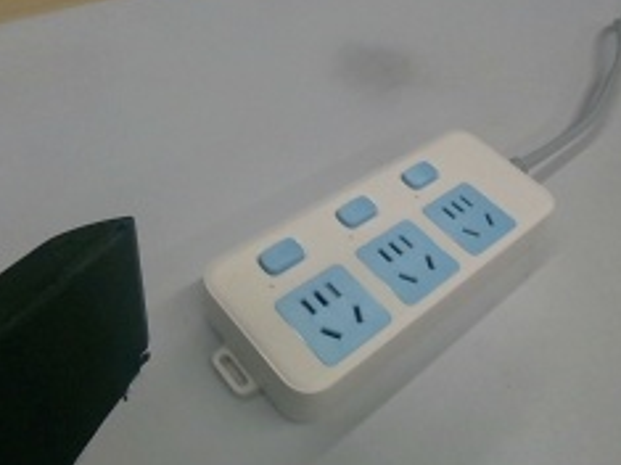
How wide is the white power strip, so I know how far to open the claw? (Unit: cm) Answer: 8.3 centimetres
What distance separates the white power strip from the camera? (Unit: cm) Answer: 23.2 centimetres
What's the real length of the white power strip, longest dimension? (Unit: cm) Answer: 17.5 centimetres
